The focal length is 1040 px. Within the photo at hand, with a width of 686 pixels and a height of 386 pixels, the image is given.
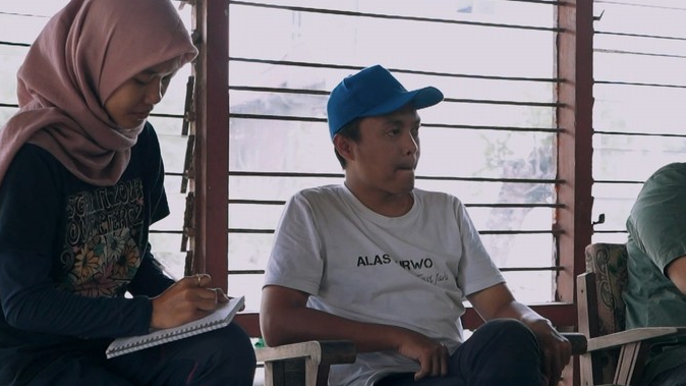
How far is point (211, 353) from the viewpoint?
220 cm

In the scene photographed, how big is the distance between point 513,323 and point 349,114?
84 centimetres

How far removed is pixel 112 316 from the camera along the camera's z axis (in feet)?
6.94

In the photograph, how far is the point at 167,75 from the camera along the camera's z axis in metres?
2.42

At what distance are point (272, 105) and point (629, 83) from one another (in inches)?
62.2

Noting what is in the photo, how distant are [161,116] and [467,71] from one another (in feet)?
4.04

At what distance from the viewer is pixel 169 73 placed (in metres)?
2.41

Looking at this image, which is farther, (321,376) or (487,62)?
(487,62)

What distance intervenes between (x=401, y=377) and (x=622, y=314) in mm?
834

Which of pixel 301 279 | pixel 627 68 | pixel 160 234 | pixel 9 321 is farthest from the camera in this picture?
pixel 627 68

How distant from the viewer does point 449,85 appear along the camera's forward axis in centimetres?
406

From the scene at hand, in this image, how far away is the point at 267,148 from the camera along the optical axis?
377cm

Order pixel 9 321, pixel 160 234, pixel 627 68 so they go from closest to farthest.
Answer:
pixel 9 321 → pixel 160 234 → pixel 627 68

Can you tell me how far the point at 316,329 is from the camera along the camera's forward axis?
2.71 m

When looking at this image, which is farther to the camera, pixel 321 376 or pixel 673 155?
pixel 673 155

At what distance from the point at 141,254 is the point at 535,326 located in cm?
105

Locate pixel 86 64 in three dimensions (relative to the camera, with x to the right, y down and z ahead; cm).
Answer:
(-57, -28, 232)

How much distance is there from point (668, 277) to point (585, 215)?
46.0 inches

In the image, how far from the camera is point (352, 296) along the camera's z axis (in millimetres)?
2917

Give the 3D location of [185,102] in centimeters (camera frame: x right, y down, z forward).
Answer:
(-55, -32, 367)

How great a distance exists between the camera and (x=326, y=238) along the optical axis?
293 centimetres

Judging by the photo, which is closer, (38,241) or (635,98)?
(38,241)

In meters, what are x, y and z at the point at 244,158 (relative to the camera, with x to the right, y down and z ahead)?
(-0.35, -0.12, 3.73)
